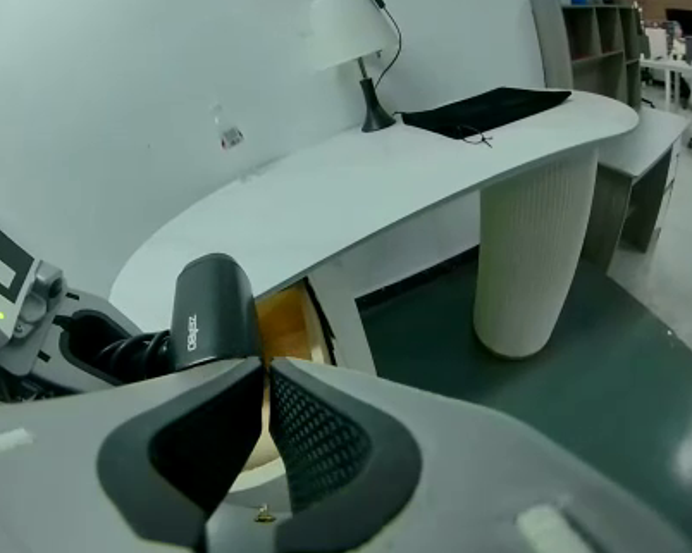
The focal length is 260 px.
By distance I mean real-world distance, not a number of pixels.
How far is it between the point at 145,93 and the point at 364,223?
0.726 m

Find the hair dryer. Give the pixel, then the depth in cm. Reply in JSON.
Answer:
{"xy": [210, 304], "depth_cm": 16.5}

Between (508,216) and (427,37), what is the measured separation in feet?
1.923

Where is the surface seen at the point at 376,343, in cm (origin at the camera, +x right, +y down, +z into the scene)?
(12.5, 27.0, 109.0)

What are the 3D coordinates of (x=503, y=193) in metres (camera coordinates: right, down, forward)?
(0.361, -0.170, 0.559)

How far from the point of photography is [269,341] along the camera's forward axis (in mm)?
514

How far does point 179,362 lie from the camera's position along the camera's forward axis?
13.5cm

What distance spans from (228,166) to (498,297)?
0.889 metres

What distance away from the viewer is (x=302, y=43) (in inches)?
21.47

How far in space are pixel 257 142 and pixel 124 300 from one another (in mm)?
566

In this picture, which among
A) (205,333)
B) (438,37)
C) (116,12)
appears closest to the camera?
(205,333)

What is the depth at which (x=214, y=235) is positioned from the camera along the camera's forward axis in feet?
1.464

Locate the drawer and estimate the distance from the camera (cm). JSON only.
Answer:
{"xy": [288, 319], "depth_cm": 51.4}

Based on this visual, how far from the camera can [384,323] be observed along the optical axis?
1.152 meters

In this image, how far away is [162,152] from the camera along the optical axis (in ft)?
1.918

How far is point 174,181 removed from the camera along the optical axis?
0.646m

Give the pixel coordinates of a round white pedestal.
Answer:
[527, 248]

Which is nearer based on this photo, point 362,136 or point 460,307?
point 362,136

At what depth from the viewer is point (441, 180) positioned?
0.366 metres

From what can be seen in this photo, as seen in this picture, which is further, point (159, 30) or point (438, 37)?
point (438, 37)
